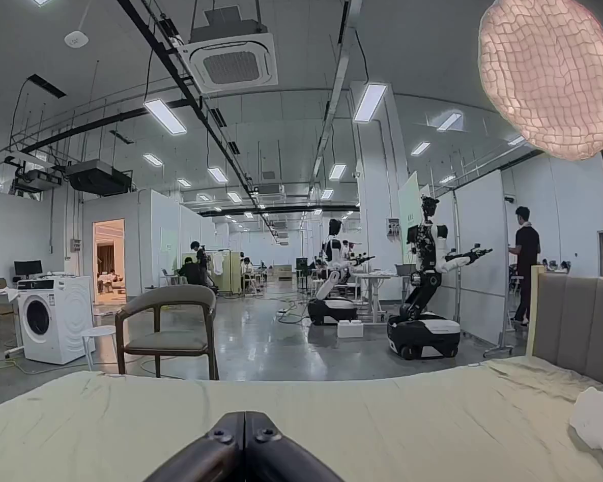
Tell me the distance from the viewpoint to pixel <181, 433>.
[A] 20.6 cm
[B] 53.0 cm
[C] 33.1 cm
B
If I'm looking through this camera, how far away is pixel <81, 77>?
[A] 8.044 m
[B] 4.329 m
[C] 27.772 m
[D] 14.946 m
B
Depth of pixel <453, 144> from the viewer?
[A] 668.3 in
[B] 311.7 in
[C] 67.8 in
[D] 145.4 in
B
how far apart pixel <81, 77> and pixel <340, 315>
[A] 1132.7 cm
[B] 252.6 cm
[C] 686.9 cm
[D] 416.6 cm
C
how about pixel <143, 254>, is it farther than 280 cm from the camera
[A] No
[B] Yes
B
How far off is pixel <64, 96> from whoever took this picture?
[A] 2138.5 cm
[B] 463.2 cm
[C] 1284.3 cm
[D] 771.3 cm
B
